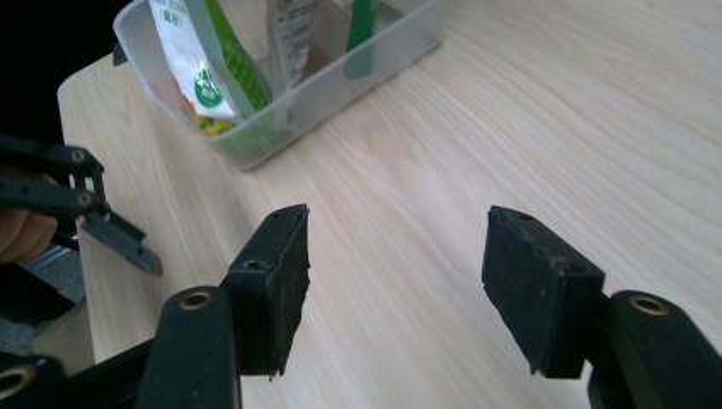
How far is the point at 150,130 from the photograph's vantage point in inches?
13.97

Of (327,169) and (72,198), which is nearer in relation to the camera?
(72,198)

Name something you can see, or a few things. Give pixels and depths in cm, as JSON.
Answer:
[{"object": "bin", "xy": [358, 65], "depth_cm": 27.6}]

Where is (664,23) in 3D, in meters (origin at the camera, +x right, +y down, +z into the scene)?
(0.230, -0.137, 0.279)

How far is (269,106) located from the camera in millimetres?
254

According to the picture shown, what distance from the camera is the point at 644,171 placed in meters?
0.23

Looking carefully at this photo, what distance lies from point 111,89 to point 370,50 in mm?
313

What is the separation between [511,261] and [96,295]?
0.993ft

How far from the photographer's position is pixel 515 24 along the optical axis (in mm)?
315

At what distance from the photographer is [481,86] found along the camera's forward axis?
11.38 inches

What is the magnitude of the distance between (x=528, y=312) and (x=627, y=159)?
20.8 centimetres

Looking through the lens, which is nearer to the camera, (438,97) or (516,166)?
(516,166)

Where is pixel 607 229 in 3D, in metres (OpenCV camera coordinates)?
(0.143, 0.014, 0.213)

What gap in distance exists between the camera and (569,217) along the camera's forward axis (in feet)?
0.73

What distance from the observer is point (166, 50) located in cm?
25.7

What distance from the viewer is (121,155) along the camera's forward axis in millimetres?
346

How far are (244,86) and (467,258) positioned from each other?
0.601ft

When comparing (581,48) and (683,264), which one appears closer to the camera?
(683,264)
